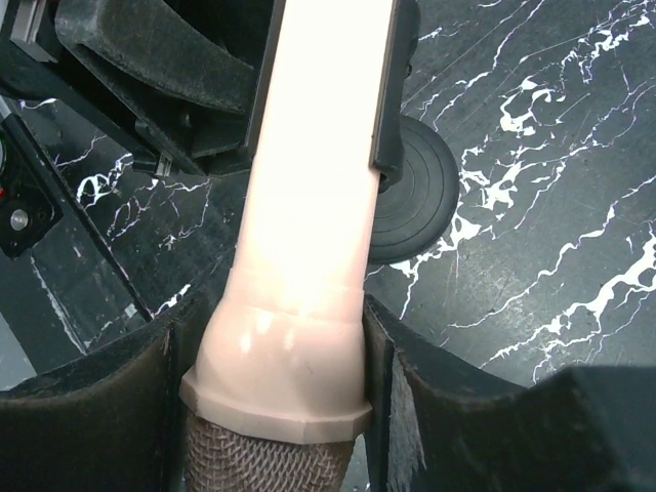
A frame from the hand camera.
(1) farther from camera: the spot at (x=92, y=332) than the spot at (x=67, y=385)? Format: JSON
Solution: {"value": true}
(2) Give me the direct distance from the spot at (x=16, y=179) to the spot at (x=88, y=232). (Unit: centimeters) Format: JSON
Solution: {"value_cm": 9.3}
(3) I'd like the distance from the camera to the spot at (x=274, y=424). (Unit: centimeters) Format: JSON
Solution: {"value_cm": 9.7}
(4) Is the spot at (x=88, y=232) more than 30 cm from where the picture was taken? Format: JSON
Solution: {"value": true}
